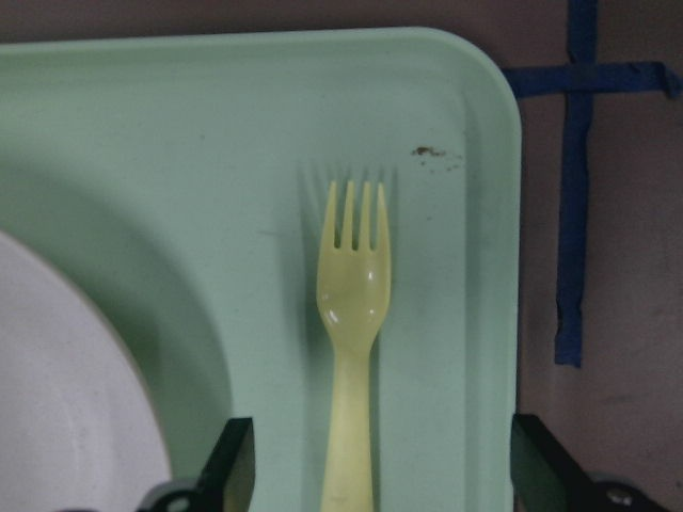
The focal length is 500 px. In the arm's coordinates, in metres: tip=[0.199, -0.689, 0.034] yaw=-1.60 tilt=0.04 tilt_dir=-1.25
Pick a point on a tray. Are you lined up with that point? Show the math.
Tray: at (169, 164)
Spot straight below the gripper: (373, 406)
Error right in the image ≈ -0.068 m
Error up in the image ≈ 0.090 m
Image right, in the arm's axes = (cos(yaw), sin(yaw)) = (cos(-1.60), sin(-1.60)) = (-0.029, -1.000)
Image up, in the arm's axes = (-sin(yaw), cos(yaw)) = (1.000, -0.029)
Move = error right * image right + error up * image up = -0.068 * (-0.029, -1.000) + 0.090 * (1.000, -0.029) = (0.092, 0.065) m
Target = tip + move = (0.199, -0.689) + (0.092, 0.065) = (0.291, -0.624) m
Length of the move = sqrt(0.092^2 + 0.065^2) = 0.113 m
Lined up (within 0.02 m)? 0.113 >= 0.02, so no
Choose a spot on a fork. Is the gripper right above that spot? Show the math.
Fork: at (354, 274)
Spot straight below the gripper: (373, 406)
Error right in the image ≈ -0.006 m
Error up in the image ≈ 0.051 m
Image right, in the arm's axes = (cos(yaw), sin(yaw)) = (cos(-1.60), sin(-1.60)) = (-0.029, -1.000)
Image up, in the arm's axes = (-sin(yaw), cos(yaw)) = (1.000, -0.029)
Move = error right * image right + error up * image up = -0.006 * (-0.029, -1.000) + 0.051 * (1.000, -0.029) = (0.051, 0.005) m
Target = tip + move = (0.199, -0.689) + (0.051, 0.005) = (0.250, -0.684) m
Length of the move = sqrt(0.051^2 + 0.005^2) = 0.051 m
Lined up (within 0.02 m)? 0.051 >= 0.02, so no
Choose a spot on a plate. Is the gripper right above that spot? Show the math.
Plate: at (81, 445)
Spot straight below the gripper: (373, 406)
Error right in the image ≈ -0.107 m
Error up in the image ≈ -0.009 m
Image right, in the arm's axes = (cos(yaw), sin(yaw)) = (cos(-1.60), sin(-1.60)) = (-0.029, -1.000)
Image up, in the arm's axes = (-sin(yaw), cos(yaw)) = (1.000, -0.029)
Move = error right * image right + error up * image up = -0.107 * (-0.029, -1.000) + (-0.009) * (1.000, -0.029) = (-0.006, 0.107) m
Target = tip + move = (0.199, -0.689) + (-0.006, 0.107) = (0.193, -0.582) m
Length of the move = sqrt((-0.006)^2 + 0.107^2) = 0.107 m
Lined up (within 0.02 m)? 0.107 >= 0.02, so no
